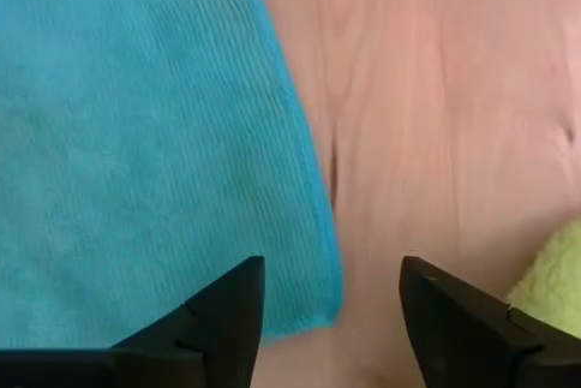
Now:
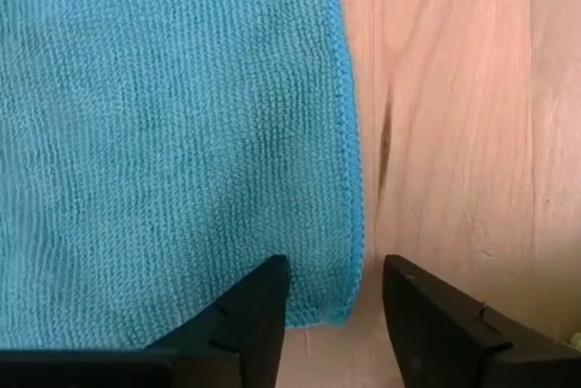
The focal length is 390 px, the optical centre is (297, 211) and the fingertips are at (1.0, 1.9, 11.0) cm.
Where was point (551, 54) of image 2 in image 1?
[461, 95]
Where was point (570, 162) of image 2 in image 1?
[482, 177]
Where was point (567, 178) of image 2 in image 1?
[481, 189]
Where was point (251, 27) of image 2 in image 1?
[219, 93]
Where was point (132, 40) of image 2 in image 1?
[121, 112]
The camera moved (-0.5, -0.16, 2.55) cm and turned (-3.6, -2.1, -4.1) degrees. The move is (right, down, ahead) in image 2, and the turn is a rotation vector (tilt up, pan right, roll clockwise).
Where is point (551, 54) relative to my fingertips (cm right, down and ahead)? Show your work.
In image 1: (461, 95)
Lens distortion: small
With the camera's turn undone = (461, 95) rotated by (3.6, 2.1, 4.1) degrees = (491, 79)
Shift in x = 491 - 551 = -60 px
Pixels from centre = 491 - 297 = 194 px
Depth = (focal length * move right - pixels from centre * move ahead) / shift = (390 * (-0.5) - 194 * 2.55) / (-60) = (-195 - 494.7) / (-60) = -689.7 / (-60) = 11.5 cm
Right of the camera = (x - centre x) * depth / focal length = (551 - 297) * 11.5 / 390 = 7.5 cm
Down from the camera = (y - centre y) * depth / focal length = (54 - 211) * 11.5 / 390 = -4.6 cm
From the fingertips = (right, down, depth) - fingertips = (7.5, -4.6, 11.5) - (1.0, 1.9, 11.0) = (6.5, -6.5, 0.5) cm
Is that point where the fingertips would close? no
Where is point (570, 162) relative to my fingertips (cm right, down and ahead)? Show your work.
In image 1: (482, 177)
Lens distortion: small
With the camera's turn undone = (482, 177) rotated by (3.6, 2.1, 4.1) degrees = (504, 166)
Shift in x = 504 - 570 = -66 px
Pixels from centre = 504 - 297 = 207 px
Depth = (focal length * move right - pixels from centre * move ahead) / shift = (390 * (-0.5) - 207 * 2.55) / (-66) = (-195 - 527.85) / (-66) = -722.85 / (-66) = 11.0 cm
Right of the camera = (x - centre x) * depth / focal length = (570 - 297) * 11.0 / 390 = 7.7 cm
Down from the camera = (y - centre y) * depth / focal length = (162 - 211) * 11.0 / 390 = -1.4 cm
From the fingertips = (right, down, depth) - fingertips = (7.7, -1.4, 11.0) - (1.0, 1.9, 11.0) = (6.7, -3.3, 0.0) cm
Is that point where the fingertips would close? no
